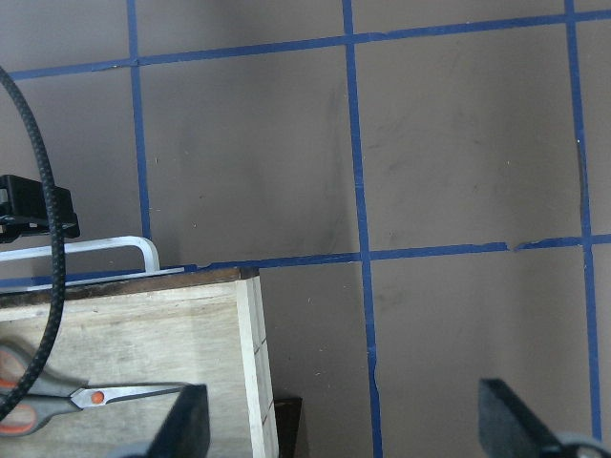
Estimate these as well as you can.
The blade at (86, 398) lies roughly 31.8 cm from the fingertips.
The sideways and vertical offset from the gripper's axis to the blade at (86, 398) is 20.7 cm left and 11.2 cm down.
